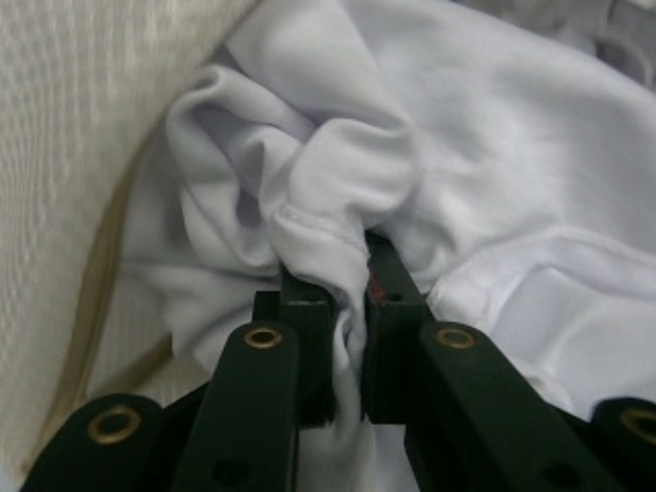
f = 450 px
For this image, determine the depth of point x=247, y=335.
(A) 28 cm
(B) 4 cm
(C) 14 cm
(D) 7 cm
D
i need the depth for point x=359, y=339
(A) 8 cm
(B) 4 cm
A
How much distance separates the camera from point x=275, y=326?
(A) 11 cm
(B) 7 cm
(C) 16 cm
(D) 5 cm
B
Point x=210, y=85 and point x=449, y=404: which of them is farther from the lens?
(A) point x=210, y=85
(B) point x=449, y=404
A
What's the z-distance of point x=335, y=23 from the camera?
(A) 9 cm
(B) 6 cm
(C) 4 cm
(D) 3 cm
A
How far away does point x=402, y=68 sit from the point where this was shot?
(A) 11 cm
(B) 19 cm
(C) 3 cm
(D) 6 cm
A
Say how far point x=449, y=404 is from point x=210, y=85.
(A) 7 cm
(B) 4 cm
A
